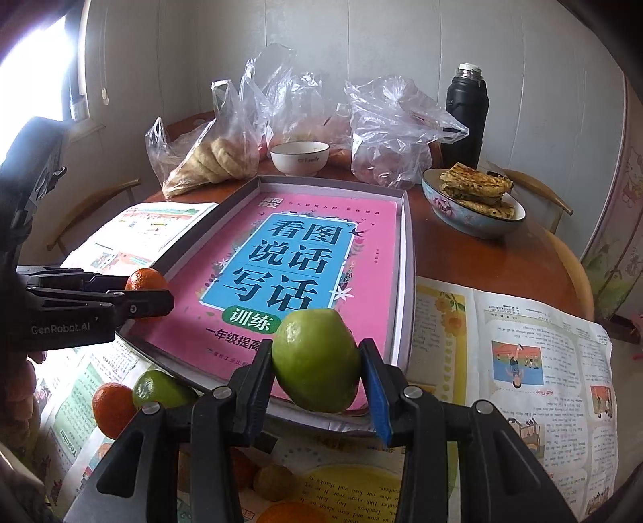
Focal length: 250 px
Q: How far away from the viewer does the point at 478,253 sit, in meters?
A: That's 0.276 m.
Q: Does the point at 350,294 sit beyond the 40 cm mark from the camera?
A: no
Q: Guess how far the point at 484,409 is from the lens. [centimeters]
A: Its depth is about 6.2 cm.
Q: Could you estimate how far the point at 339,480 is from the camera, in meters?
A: Roughly 0.112 m.
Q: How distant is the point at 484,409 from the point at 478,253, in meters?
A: About 0.275 m, straight-line.
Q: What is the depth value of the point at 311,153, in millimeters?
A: The camera is 389 mm from the point at 311,153.
